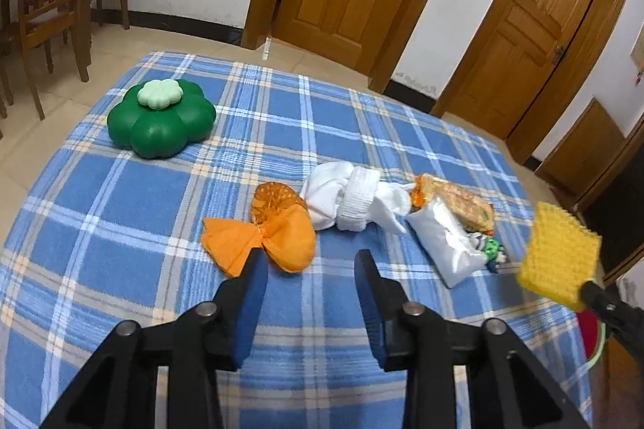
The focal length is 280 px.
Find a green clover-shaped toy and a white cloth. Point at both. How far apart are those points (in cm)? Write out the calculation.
Green clover-shaped toy: at (170, 120), depth ~ 19.1 cm
White cloth: at (341, 194), depth ~ 18.2 cm
Offset across the image ~ 14.0 cm
Depth offset = 19.1 - 18.2 = 0.9 cm
Distance = sqrt(offset across the image**2 + depth offset**2) = sqrt(14.0**2 + 0.9**2) = 14.0 cm
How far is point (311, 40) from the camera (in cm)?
182.7
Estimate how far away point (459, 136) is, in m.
0.38
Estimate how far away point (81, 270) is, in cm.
12.1
